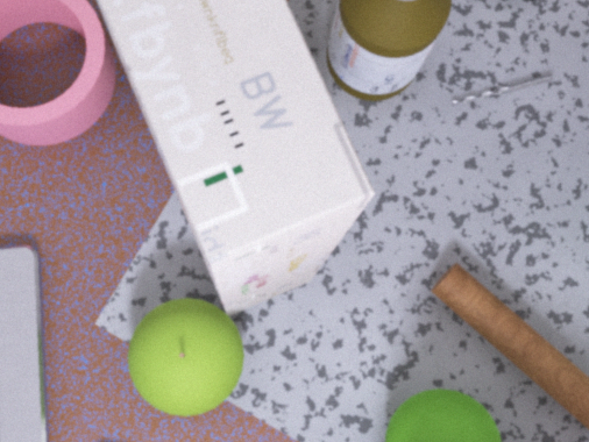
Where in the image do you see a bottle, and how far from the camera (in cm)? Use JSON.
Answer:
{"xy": [388, 19], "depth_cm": 47.5}

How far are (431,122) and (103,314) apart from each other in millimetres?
250

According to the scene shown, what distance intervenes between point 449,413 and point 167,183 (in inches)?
9.01

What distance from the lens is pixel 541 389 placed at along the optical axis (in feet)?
1.824

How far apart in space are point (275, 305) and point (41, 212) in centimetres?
16.4

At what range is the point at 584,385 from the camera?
20.98 inches

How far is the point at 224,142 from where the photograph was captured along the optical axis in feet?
0.908

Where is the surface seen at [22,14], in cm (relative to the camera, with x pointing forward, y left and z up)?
(56.3, 18.0, 13.6)

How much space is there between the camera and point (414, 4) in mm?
468

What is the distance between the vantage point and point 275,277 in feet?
1.381

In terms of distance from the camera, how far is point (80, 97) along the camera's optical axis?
1.715 feet

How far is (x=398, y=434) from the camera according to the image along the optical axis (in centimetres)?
50.0

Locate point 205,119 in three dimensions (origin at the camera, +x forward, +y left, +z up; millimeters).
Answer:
(278, 29, 33)

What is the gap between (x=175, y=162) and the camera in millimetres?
275
